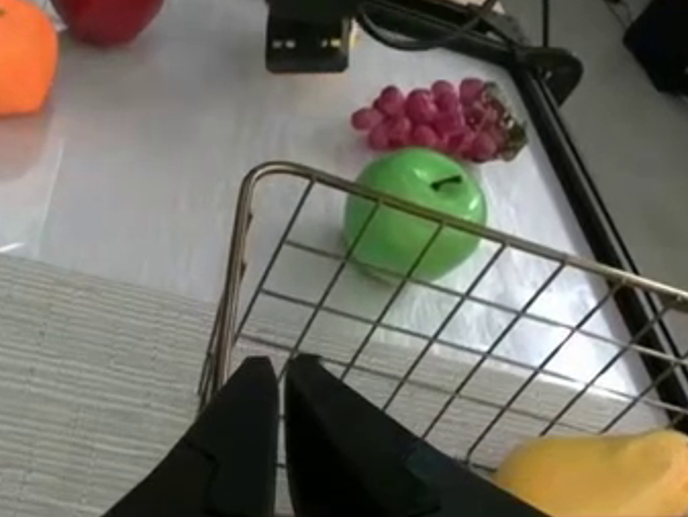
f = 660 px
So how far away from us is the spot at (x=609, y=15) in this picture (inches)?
150.3in

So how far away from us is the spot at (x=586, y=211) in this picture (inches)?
22.5in

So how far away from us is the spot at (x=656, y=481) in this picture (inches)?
11.6in

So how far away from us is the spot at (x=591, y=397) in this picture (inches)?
17.2in

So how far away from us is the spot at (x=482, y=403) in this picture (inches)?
14.6in

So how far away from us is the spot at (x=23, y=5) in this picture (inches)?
14.4in

